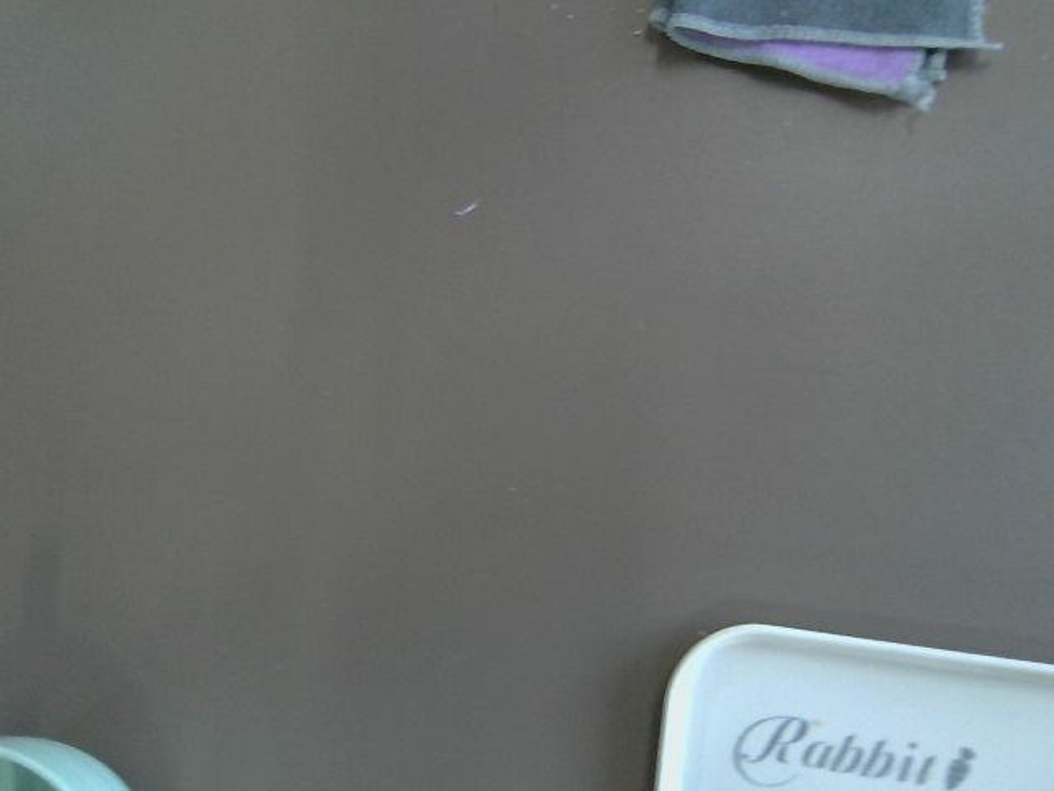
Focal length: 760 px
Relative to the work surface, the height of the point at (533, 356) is 0 mm.
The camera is 322 mm above the work surface.
